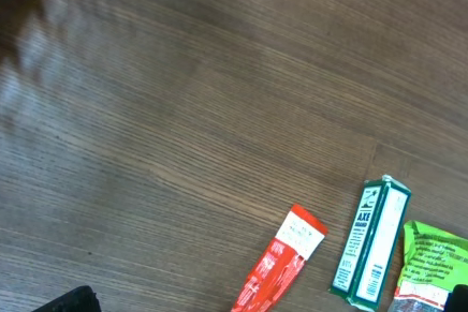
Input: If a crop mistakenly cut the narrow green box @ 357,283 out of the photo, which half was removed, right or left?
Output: Right.
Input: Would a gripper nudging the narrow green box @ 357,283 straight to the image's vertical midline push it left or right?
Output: Left.
